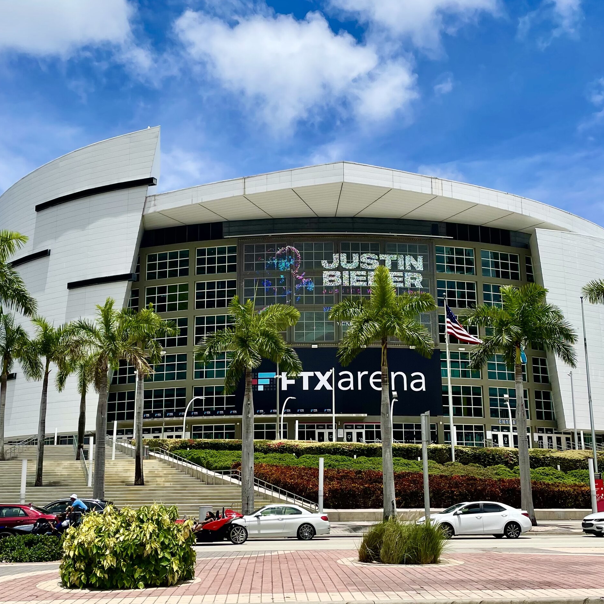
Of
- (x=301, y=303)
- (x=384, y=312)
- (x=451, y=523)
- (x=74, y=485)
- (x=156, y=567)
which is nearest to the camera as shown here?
(x=156, y=567)

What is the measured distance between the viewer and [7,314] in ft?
175

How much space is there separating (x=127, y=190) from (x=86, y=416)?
2244 cm

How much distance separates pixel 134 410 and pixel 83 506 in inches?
1444

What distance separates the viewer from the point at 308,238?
7534cm

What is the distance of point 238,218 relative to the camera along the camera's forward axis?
253ft

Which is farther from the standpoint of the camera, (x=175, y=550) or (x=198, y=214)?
(x=198, y=214)

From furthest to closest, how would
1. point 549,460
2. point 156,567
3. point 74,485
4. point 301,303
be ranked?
1. point 301,303
2. point 549,460
3. point 74,485
4. point 156,567

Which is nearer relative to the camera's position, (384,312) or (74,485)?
(384,312)

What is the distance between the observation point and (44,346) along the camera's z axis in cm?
4955

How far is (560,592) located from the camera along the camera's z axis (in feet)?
36.6

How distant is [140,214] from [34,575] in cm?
6418

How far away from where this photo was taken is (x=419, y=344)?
121ft

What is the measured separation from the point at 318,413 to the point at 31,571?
5389 centimetres

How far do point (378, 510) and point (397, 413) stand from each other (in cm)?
3020

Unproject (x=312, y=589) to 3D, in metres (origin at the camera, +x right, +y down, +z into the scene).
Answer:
(0.16, 4.26, 11.64)

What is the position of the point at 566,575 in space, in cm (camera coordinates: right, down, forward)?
(451, 466, 1342)

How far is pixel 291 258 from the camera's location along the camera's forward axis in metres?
75.0

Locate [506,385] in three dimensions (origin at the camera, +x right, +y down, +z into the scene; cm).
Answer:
(1977, 805, 7557)

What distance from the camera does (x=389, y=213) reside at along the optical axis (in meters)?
76.1

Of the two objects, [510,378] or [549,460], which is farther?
[510,378]

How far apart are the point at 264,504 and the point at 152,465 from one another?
1109cm

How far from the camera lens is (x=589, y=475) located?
42.9 meters
